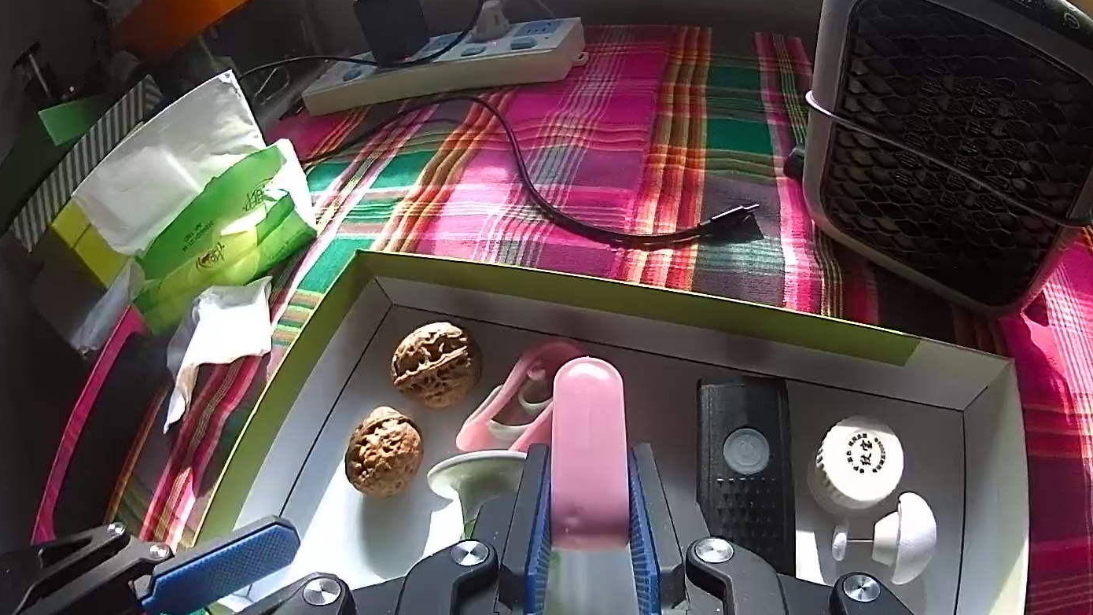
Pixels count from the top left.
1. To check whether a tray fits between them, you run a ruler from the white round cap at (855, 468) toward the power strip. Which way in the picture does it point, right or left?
left
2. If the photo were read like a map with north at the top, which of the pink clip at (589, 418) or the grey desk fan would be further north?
the grey desk fan
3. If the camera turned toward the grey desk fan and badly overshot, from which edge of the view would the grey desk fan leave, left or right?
left
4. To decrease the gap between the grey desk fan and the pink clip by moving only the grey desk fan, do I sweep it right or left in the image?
left
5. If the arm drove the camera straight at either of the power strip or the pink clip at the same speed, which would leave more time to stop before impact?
the power strip
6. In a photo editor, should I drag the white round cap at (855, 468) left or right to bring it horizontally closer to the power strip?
left
